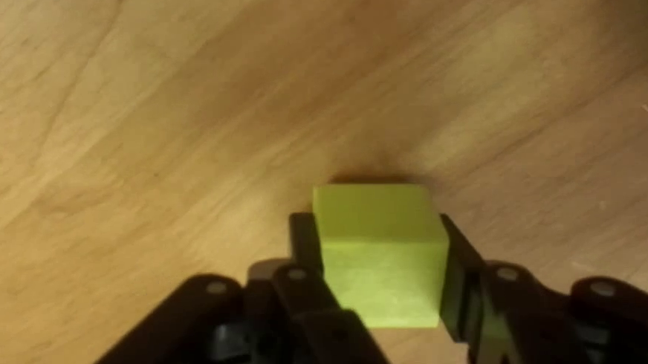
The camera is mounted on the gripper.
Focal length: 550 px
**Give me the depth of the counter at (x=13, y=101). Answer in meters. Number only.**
0.158

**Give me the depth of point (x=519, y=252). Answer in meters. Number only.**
0.197

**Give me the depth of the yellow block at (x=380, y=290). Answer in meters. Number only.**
0.152

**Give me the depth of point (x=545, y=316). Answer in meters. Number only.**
0.108

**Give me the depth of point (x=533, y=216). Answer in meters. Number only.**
0.192

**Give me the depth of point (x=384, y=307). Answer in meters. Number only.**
0.154

